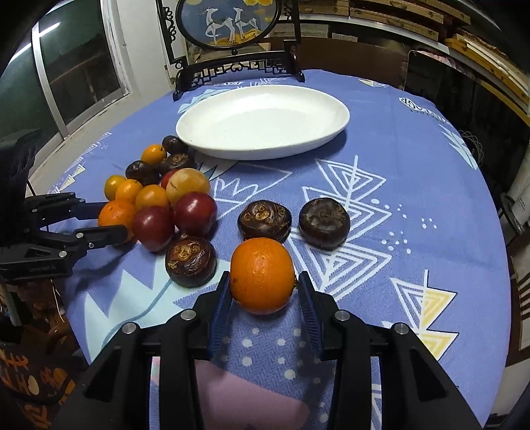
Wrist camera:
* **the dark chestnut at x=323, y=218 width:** 1.6 in.
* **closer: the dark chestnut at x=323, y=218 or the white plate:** The dark chestnut.
